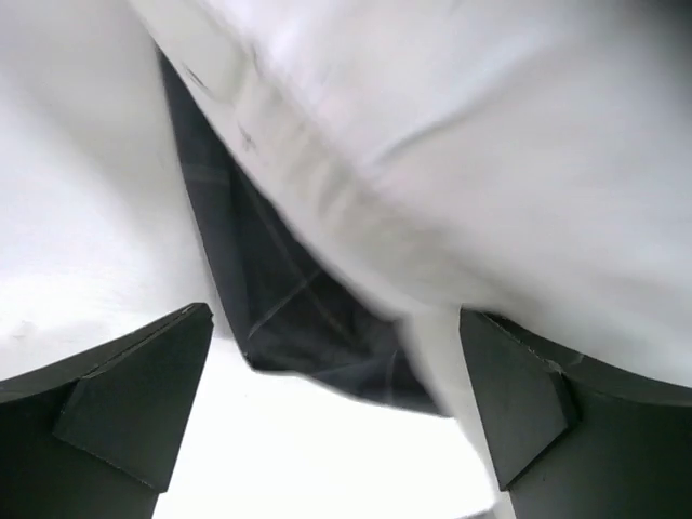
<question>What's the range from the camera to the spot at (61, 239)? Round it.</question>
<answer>8 in</answer>
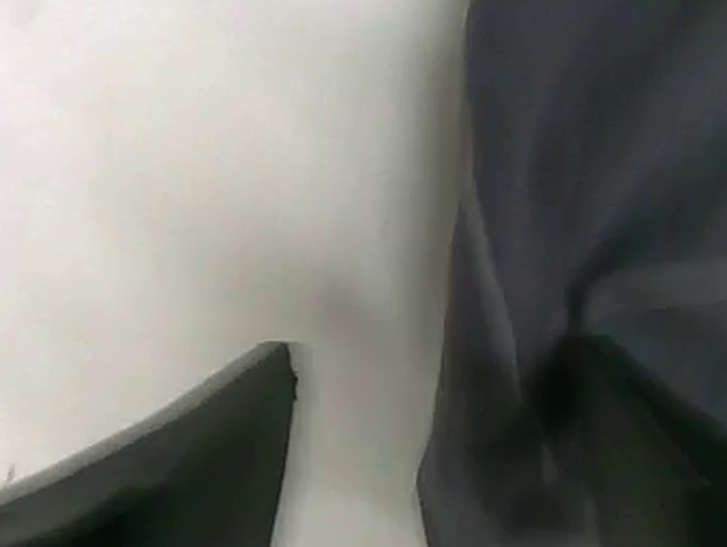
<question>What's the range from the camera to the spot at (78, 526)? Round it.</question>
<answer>3 in</answer>
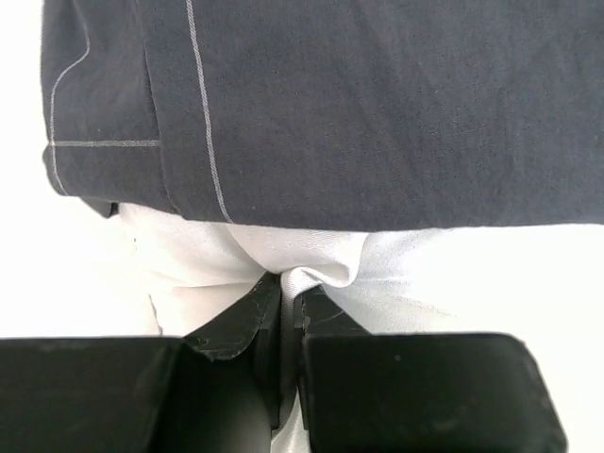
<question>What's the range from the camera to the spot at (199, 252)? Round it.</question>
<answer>6 in</answer>
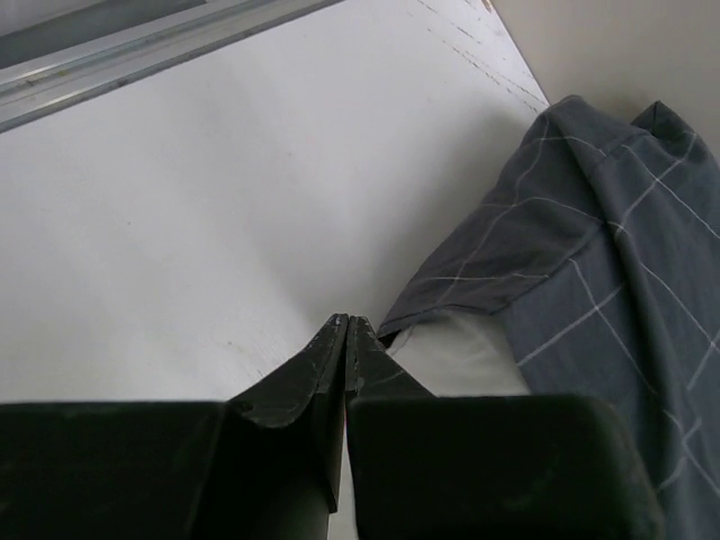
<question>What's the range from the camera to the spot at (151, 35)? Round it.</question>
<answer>13 in</answer>
